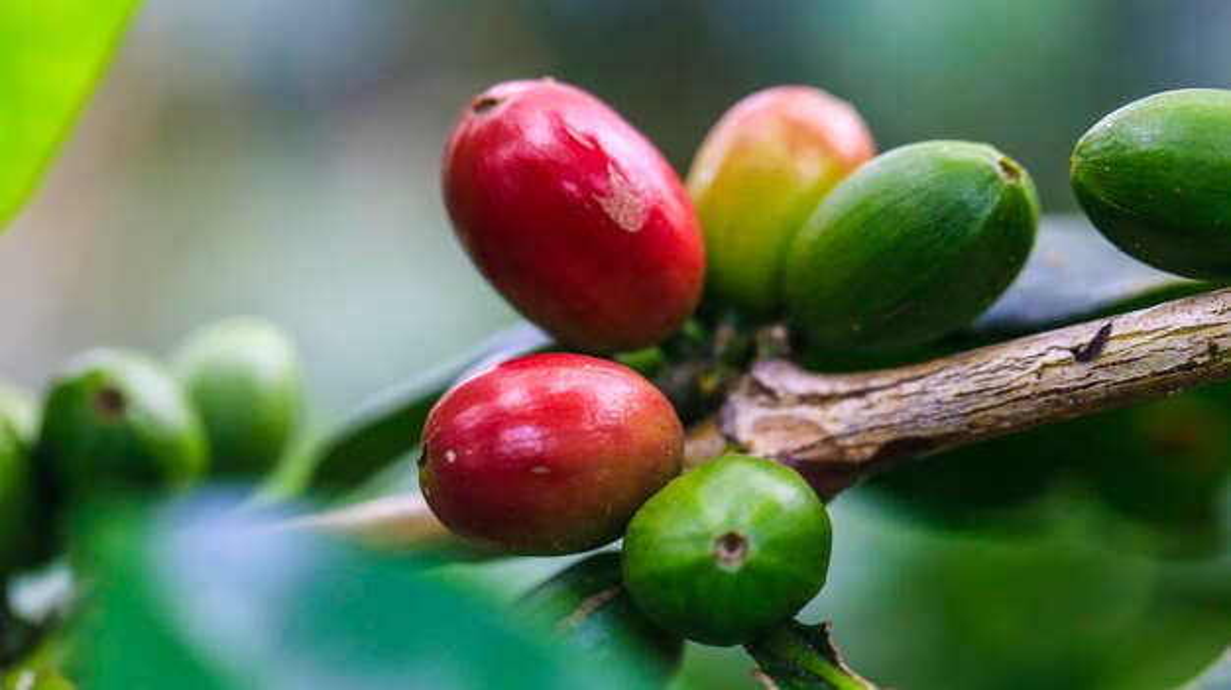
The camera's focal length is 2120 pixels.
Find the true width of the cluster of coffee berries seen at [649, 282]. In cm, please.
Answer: 3.4 centimetres.
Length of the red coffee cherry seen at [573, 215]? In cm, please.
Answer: 1.6 centimetres.
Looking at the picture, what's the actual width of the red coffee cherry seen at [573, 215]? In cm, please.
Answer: 1.1 centimetres.
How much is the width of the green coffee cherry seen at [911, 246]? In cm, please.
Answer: 1.0 centimetres.
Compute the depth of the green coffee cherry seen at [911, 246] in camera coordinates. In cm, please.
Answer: 11.1 centimetres.
